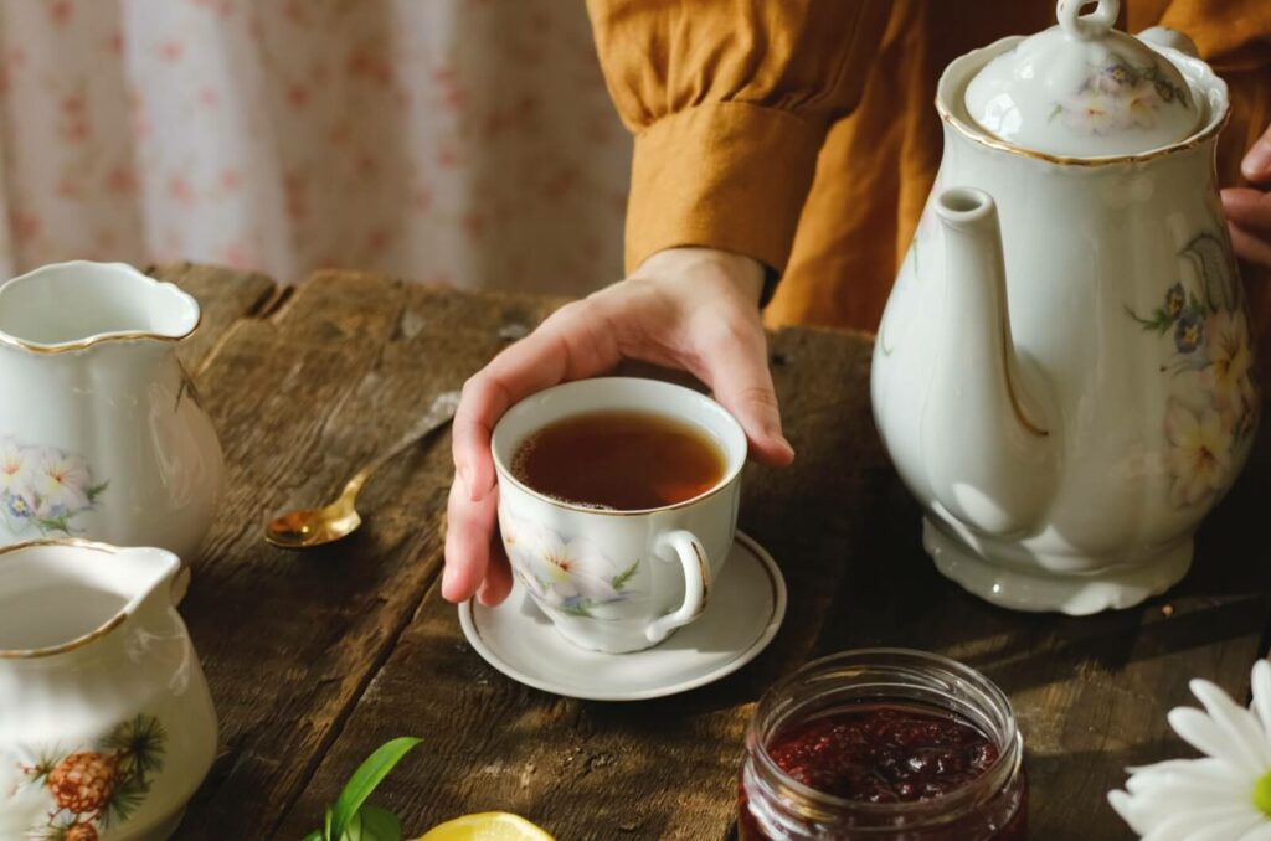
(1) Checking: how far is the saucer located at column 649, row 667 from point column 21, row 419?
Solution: Close to 26.2 cm.
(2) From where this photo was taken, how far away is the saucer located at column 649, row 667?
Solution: I'd estimate 92.2 cm.
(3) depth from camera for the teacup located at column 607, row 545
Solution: About 88.9 cm.
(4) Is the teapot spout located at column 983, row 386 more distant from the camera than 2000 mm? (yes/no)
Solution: No.
